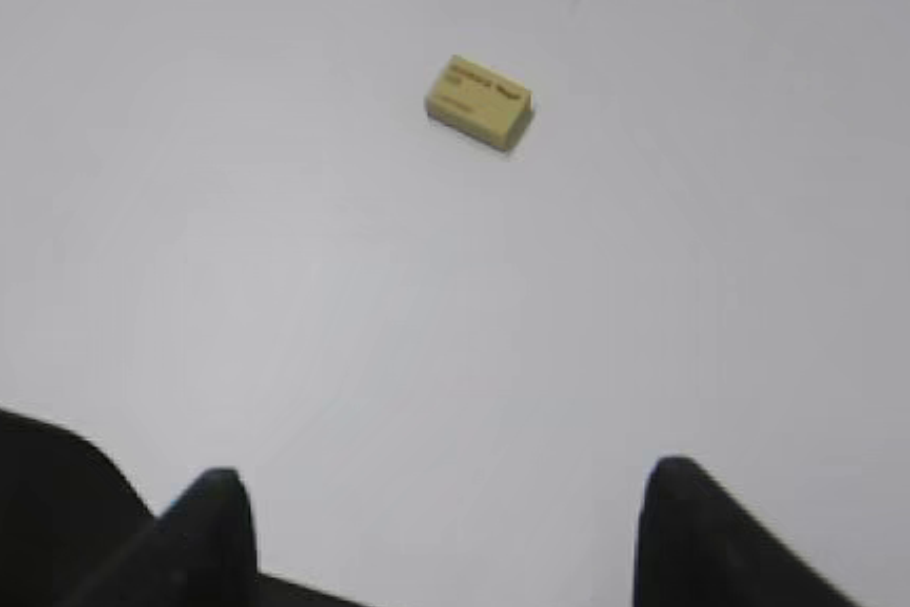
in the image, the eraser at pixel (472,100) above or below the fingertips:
Above.
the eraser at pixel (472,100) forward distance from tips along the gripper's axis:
258 millimeters.
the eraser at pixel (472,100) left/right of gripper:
Right.
